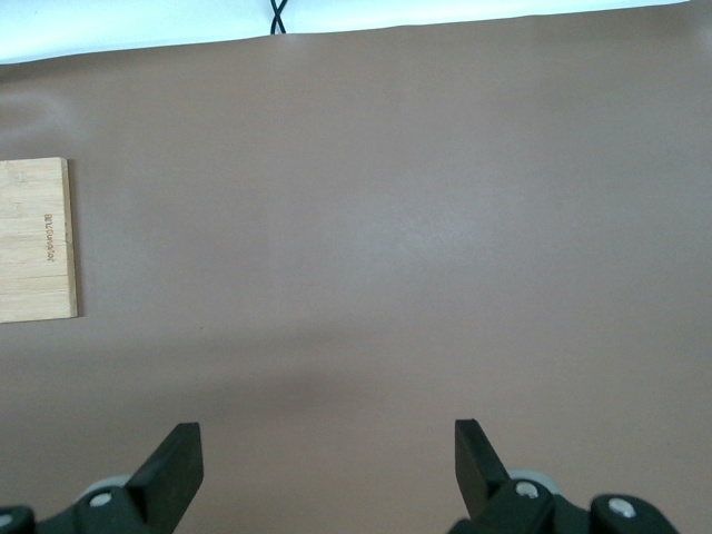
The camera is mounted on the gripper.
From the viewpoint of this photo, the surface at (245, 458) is 64.0 cm away.
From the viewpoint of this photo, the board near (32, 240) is 62.5 cm away.
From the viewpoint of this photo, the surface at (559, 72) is 63.9 cm away.
